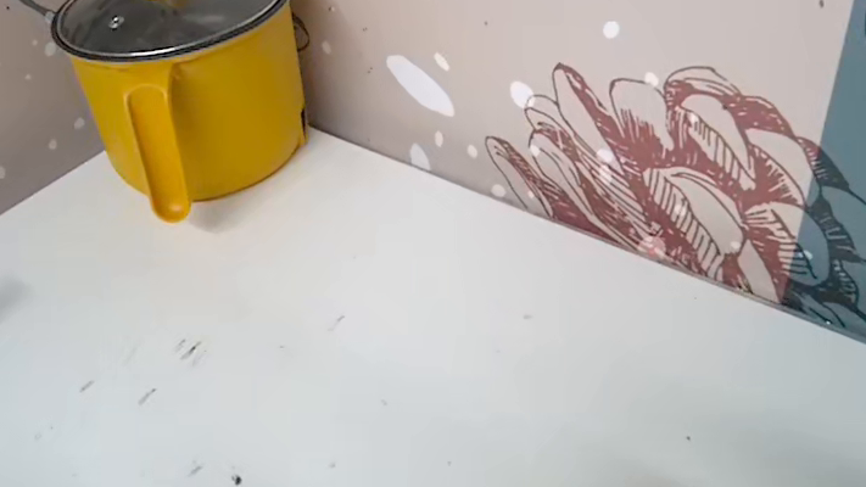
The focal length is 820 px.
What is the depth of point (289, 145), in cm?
63.0
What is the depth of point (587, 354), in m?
0.47
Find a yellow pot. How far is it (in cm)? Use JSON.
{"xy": [177, 38], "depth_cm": 54.2}
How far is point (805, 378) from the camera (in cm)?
43.8
